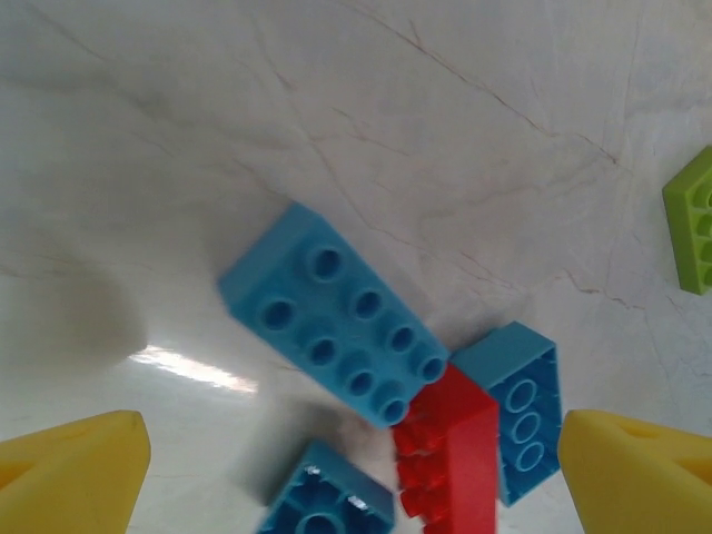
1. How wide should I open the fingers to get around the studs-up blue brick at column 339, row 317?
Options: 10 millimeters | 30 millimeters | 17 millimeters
30 millimeters
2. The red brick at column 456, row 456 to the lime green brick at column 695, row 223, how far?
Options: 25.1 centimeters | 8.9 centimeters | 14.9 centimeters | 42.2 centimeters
14.9 centimeters
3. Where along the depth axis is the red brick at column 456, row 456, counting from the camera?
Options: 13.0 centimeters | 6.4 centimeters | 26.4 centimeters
13.0 centimeters
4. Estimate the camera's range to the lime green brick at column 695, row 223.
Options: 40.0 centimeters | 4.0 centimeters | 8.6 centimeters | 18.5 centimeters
18.5 centimeters
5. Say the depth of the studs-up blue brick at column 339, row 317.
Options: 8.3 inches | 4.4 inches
4.4 inches
